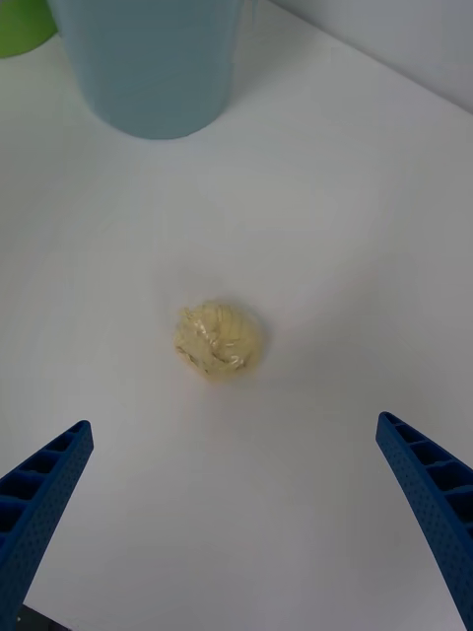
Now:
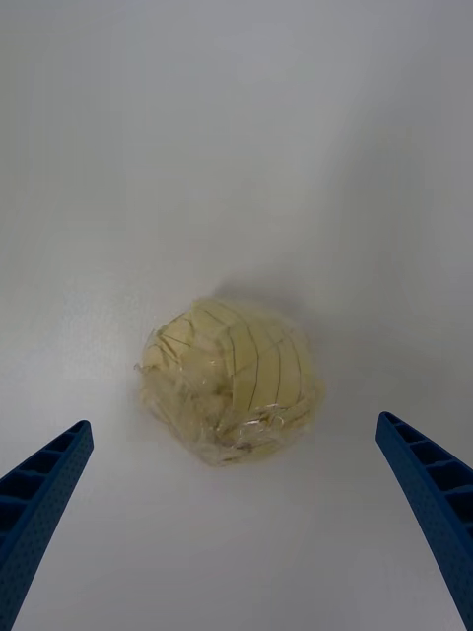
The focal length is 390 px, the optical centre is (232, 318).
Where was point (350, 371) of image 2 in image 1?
[281, 348]
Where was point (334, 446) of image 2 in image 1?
[272, 390]
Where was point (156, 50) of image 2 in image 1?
[189, 187]
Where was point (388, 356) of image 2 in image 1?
[302, 342]
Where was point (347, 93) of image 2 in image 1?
[281, 212]
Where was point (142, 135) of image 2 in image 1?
[179, 225]
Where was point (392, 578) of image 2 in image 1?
[306, 472]
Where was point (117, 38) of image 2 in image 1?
[171, 181]
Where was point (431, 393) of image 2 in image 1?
[325, 364]
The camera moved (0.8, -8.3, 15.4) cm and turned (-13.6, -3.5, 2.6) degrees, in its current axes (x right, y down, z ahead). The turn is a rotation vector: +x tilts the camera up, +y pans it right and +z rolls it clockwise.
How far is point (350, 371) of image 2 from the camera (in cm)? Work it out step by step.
Match in image 1: (281, 348)
Lens distortion: small
With the camera's turn undone = (281, 348) rotated by (13.6, 3.5, -2.6) degrees = (305, 252)
Parallax in y = 252 - 371 = -119 px
Pixels from centre = 252 - 318 = -66 px
Depth = (focal length × move down - pixels from centre × move ahead) / parallax = (390 × (-8.3) - (-66) × 15.4) / (-119) = (-3237 - (-1016.4)) / (-119) = -2220.6 / (-119) = 18.7 cm
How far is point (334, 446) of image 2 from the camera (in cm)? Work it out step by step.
Match in image 1: (272, 390)
Lens distortion: small
With the camera's turn undone = (272, 390) rotated by (13.6, 3.5, -2.6) degrees = (297, 294)
Parallax in y = 294 - 446 = -152 px
Pixels from centre = 294 - 318 = -24 px
Depth = (focal length × move down - pixels from centre × move ahead) / parallax = (390 × (-8.3) - (-24) × 15.4) / (-152) = (-3237 - (-369.6)) / (-152) = -2867.4 / (-152) = 18.9 cm
